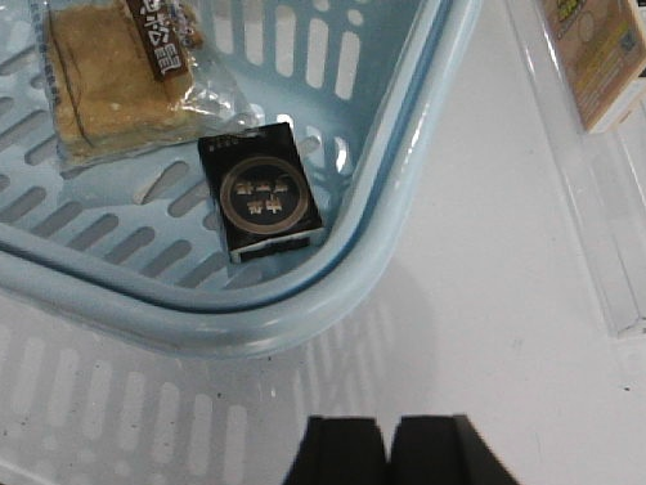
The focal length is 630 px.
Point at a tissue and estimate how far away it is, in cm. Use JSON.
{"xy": [261, 192], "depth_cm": 36.2}
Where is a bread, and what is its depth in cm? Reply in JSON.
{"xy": [117, 71], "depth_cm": 35.0}
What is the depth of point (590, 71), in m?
0.423
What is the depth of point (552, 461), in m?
0.371
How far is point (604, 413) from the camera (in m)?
0.385
